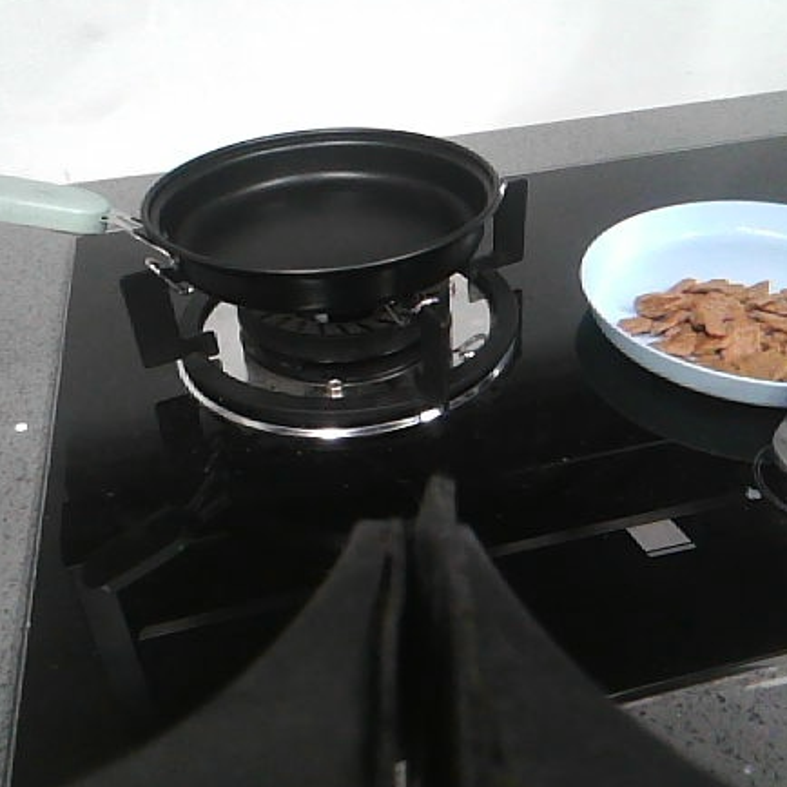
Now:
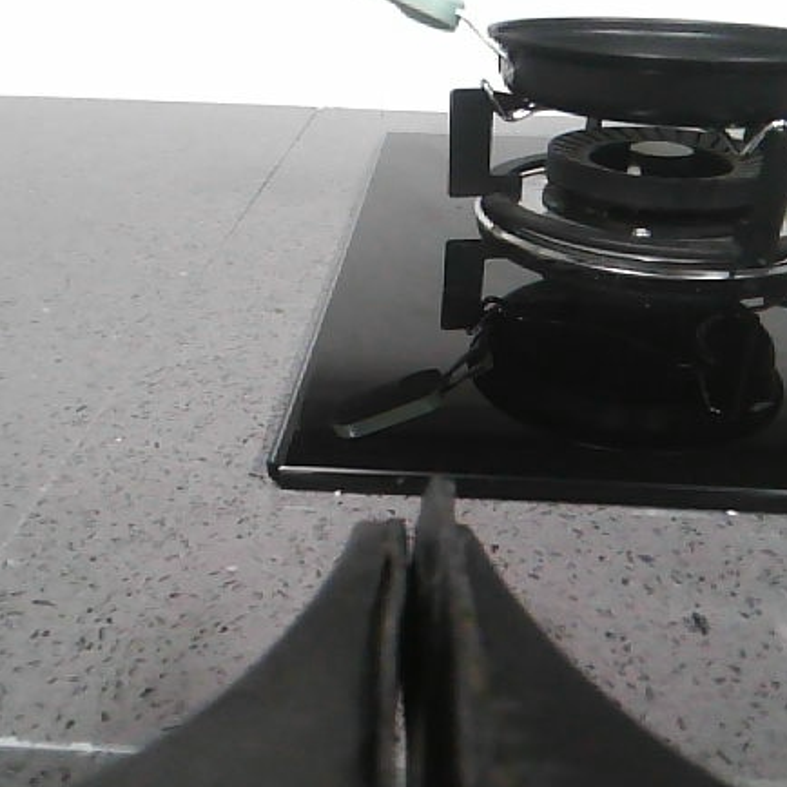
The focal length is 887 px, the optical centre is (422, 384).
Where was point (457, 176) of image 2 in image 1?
[148, 352]
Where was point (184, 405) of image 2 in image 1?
out of view
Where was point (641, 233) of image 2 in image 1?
[334, 387]
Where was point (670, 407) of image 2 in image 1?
hidden
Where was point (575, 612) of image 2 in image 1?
out of view
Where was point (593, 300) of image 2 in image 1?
[299, 483]
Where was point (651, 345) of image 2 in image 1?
hidden
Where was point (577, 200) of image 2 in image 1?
[272, 354]
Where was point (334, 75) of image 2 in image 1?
[4, 162]
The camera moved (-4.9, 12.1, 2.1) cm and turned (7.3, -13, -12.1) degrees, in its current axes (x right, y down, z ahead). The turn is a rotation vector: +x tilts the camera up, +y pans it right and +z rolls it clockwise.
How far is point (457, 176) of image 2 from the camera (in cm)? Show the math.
In image 1: (148, 352)
Lens distortion: small
Without the rotation = (148, 352) rotated by (-7.3, 13, 12.1) degrees = (357, 430)
Shift in y = 430 - 176 = 254 px
Pixels from centre = 430 - 384 = 46 px
Depth = (focal length × move down - pixels from centre × move ahead) / shift = (887 × 12.1 - 46 × 2.1) / 254 = (10732.7 - 96.6) / 254 = 10636.1 / 254 = 41.9 cm
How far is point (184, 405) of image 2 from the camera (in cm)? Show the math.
In image 1: out of view, so can't triangulate
Estimated depth ≈ 28.5 cm
